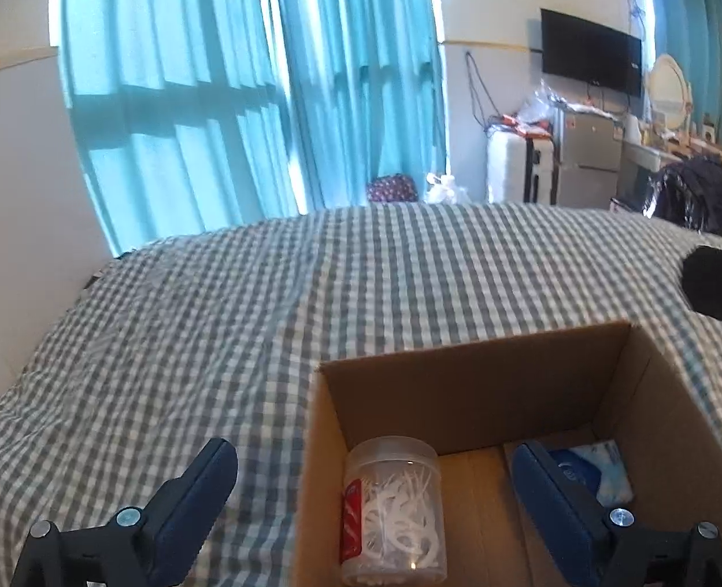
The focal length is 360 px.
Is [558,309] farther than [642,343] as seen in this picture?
Yes

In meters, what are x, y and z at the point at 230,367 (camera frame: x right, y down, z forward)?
(-0.130, 0.070, 0.330)

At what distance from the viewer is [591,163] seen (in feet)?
4.995

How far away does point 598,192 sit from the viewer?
159.9 cm

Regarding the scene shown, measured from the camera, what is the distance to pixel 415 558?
0.492 feet

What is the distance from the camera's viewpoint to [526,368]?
20.4cm

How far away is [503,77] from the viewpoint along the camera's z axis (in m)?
1.675

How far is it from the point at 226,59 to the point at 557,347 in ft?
4.888

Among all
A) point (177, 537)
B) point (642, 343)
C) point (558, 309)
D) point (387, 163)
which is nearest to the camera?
point (177, 537)

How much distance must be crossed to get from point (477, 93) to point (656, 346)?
205.3cm

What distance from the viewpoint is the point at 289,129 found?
1.949m

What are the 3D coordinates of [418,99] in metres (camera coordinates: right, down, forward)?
(0.333, -1.194, 1.919)

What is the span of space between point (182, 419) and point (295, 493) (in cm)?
13.9

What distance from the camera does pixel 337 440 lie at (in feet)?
0.681

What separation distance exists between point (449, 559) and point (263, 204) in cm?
158.2

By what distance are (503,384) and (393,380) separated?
0.073 meters

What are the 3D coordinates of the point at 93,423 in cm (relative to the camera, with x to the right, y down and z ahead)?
(-29.1, 12.5, 28.4)

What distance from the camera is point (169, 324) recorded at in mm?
406

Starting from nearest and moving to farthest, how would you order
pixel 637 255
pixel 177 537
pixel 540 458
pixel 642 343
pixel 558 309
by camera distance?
pixel 177 537
pixel 540 458
pixel 642 343
pixel 558 309
pixel 637 255

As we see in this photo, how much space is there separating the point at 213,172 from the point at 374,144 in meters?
1.264

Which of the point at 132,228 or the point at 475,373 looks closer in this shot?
the point at 475,373

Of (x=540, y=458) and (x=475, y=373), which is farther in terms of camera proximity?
(x=475, y=373)

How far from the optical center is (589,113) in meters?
1.402
